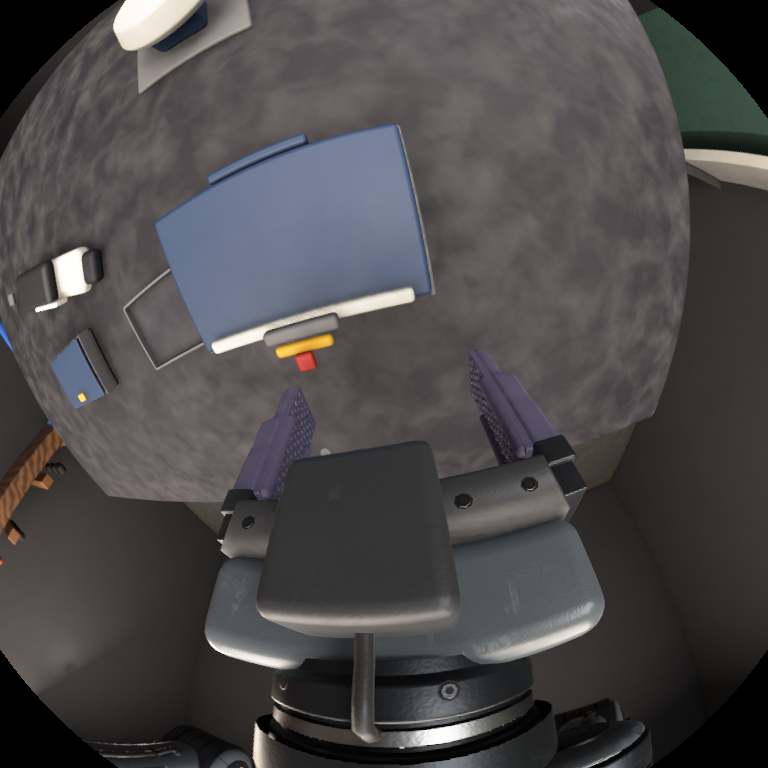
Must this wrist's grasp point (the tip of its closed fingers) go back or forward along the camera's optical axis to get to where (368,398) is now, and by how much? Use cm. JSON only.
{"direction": "forward", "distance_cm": 12.6}

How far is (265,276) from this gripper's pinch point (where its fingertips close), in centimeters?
10.6

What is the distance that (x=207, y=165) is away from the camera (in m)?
0.15

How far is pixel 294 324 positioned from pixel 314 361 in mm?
27

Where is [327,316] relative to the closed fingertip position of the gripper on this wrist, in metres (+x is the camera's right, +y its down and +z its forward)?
(-0.036, -0.044, 0.006)

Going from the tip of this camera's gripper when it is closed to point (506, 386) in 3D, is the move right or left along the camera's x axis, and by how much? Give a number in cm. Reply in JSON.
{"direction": "right", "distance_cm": 5.0}

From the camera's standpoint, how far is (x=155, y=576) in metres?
1.14

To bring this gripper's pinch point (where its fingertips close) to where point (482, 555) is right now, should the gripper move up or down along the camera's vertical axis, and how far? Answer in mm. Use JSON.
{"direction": "down", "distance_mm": 33}

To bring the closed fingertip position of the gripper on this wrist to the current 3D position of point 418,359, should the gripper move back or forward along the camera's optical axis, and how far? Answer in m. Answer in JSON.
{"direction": "forward", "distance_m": 0.104}

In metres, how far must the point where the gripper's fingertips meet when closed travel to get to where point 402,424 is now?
0.15

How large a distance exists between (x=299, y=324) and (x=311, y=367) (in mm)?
28

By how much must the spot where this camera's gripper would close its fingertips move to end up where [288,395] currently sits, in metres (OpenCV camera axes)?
(-0.054, 0.003, -0.011)

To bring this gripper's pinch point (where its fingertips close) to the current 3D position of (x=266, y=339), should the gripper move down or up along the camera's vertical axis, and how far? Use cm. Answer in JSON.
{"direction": "up", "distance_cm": 3.2}

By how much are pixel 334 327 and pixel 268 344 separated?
46mm

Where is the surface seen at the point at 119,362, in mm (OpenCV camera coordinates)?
(-342, -28, 249)

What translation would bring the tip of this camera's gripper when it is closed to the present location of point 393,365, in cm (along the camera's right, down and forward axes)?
(0.7, -2.0, 10.6)

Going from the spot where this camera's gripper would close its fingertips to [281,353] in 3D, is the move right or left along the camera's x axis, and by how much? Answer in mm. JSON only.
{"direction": "left", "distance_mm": 68}

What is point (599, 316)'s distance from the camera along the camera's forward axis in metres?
0.24

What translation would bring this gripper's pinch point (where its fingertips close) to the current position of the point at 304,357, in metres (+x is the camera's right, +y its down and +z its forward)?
(-0.051, -0.019, 0.010)

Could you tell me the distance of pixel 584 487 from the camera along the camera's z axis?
2.53 inches
